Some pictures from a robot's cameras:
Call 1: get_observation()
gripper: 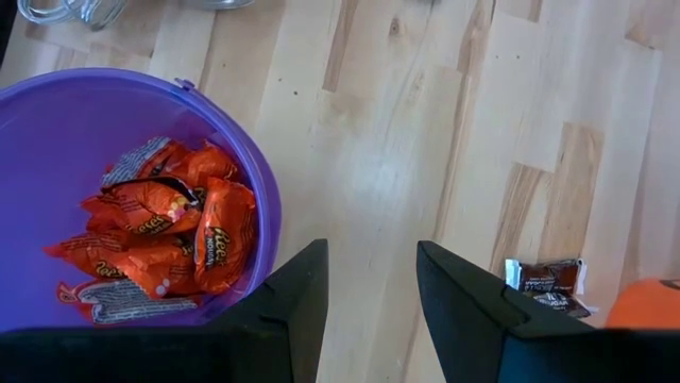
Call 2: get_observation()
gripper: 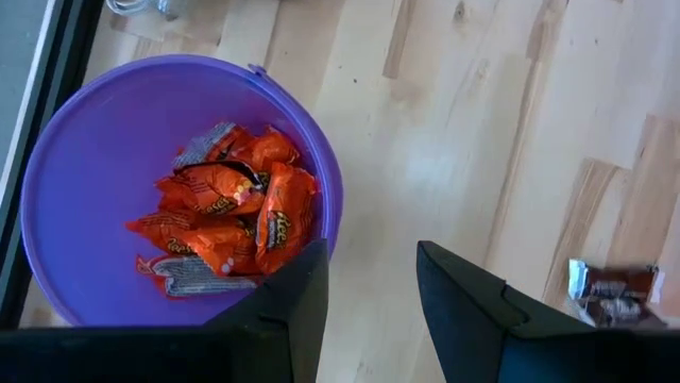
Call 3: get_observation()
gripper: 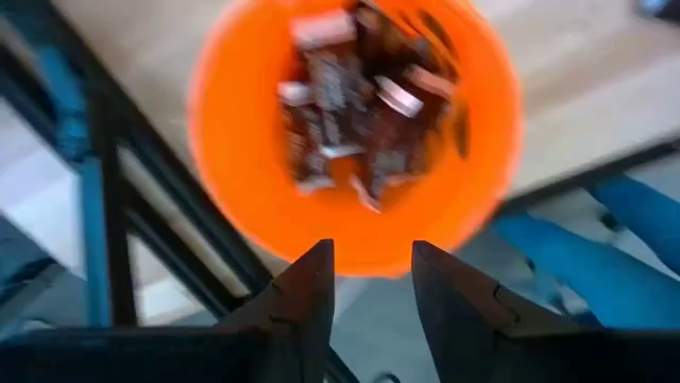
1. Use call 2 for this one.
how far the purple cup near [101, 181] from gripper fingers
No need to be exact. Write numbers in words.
one hundred seventy millimetres
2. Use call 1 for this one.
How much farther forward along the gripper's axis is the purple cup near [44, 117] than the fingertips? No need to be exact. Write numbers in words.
seventy millimetres
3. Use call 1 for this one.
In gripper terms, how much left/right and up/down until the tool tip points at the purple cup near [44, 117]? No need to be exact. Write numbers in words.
one hundred fifty-five millimetres to the left, thirty-four millimetres up
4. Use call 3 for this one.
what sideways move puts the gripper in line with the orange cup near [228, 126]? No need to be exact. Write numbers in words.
sixty-six millimetres to the left
